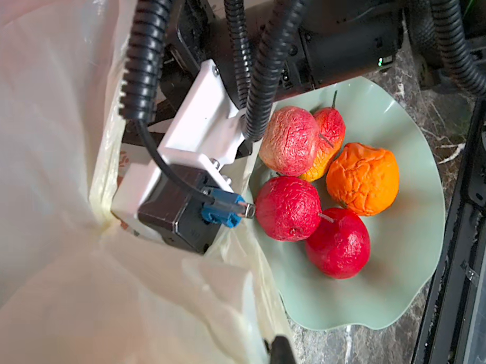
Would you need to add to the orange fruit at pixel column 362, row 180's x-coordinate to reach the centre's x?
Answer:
no
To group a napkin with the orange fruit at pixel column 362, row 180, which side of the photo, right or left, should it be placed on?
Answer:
right
